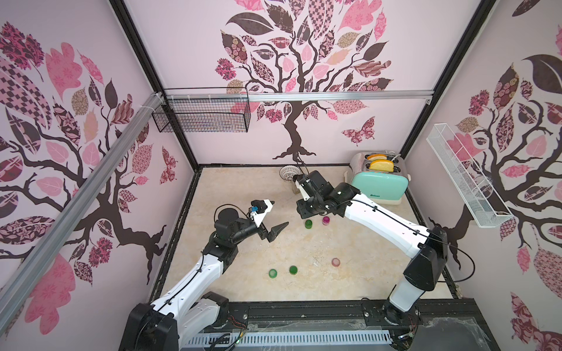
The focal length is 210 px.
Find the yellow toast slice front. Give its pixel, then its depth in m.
(385, 165), 0.953 m
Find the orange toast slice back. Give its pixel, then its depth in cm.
(374, 156), 98.7 cm
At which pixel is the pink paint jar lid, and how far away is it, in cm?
(335, 262), 87.7 cm
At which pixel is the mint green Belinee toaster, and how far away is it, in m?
(381, 177), 0.970 m
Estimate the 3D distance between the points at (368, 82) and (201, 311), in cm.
104.0
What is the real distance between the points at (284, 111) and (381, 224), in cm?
73.2
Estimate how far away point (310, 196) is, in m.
0.630
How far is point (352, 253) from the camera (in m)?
0.904
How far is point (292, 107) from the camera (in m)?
1.010
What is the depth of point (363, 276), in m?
0.843
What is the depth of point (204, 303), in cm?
62.2
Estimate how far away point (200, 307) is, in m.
0.597
